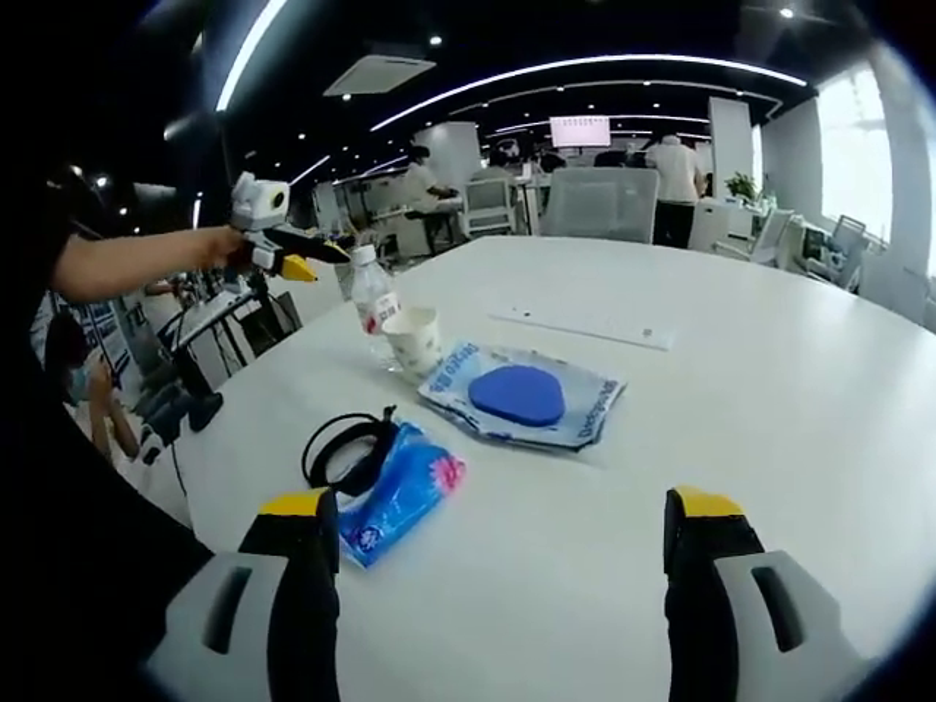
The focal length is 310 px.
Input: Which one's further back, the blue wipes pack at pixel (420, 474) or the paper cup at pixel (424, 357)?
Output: The paper cup is further.
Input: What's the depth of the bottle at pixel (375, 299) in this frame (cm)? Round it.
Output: Depth: 38 centimeters.
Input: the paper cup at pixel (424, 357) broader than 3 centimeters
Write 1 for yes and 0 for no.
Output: 1
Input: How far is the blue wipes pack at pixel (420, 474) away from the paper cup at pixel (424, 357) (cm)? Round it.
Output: That's roughly 16 centimeters.
